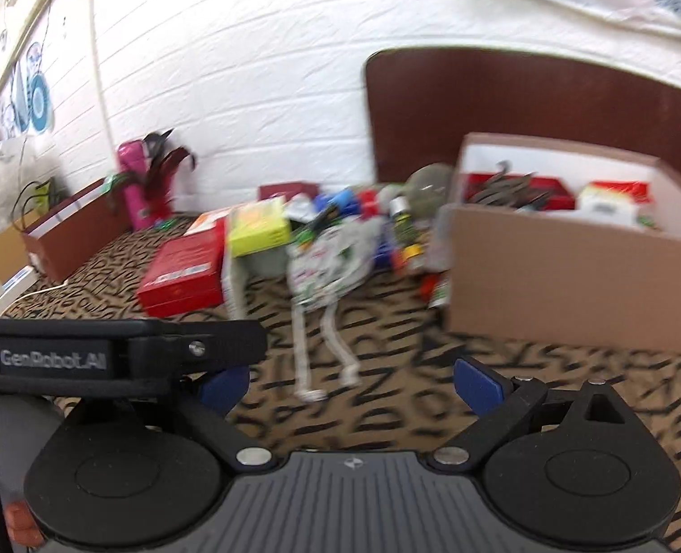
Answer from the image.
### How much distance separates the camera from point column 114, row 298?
0.405m

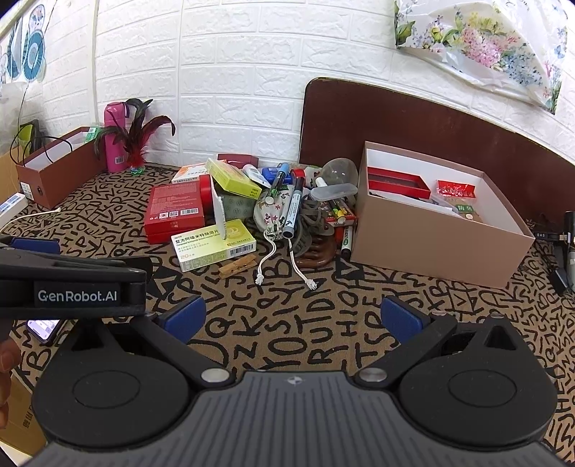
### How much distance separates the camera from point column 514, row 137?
0.438m

